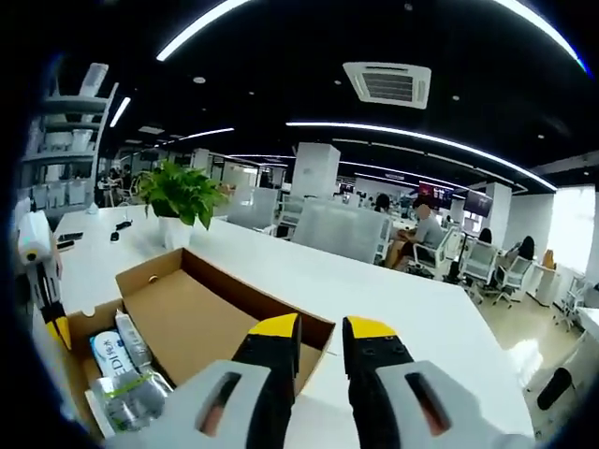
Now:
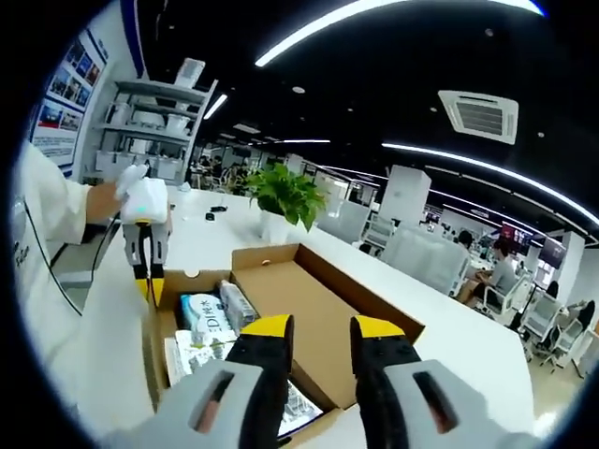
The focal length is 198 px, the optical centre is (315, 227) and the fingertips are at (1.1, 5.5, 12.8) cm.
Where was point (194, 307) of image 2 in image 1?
[99, 349]
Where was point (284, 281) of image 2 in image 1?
[171, 297]
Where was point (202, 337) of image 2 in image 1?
[113, 382]
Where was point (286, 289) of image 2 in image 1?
[174, 307]
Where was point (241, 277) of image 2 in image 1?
[129, 304]
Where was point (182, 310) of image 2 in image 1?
[94, 354]
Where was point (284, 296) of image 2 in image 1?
[171, 317]
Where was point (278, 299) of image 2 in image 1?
[165, 323]
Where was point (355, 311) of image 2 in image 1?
[252, 318]
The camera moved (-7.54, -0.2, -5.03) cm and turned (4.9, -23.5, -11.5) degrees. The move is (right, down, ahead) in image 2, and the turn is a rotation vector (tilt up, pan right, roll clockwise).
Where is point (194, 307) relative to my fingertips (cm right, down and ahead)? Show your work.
In image 1: (99, 349)
Lens distortion: too large to triangulate
Estimated depth ~ 23.9 cm
Right of the camera ~ -18.4 cm
Down from the camera ~ 12.0 cm
Offset = (right, down, depth) - fingertips = (-18.4, 12.0, 23.9) - (1.1, 5.5, 12.8) = (-19.5, 6.5, 11.1) cm
If I closed now, would that point be between the fingertips? no
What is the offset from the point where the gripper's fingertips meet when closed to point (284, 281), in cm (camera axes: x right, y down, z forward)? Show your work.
In image 1: (171, 297)
Lens distortion: too large to triangulate
Estimated depth ~ 34.7 cm
Right of the camera ~ -5.8 cm
Down from the camera ~ 9.7 cm
Offset = (right, down, depth) - fingertips = (-5.8, 9.7, 34.7) - (1.1, 5.5, 12.8) = (-6.9, 4.2, 21.9) cm
If I closed now, would that point be between the fingertips? no
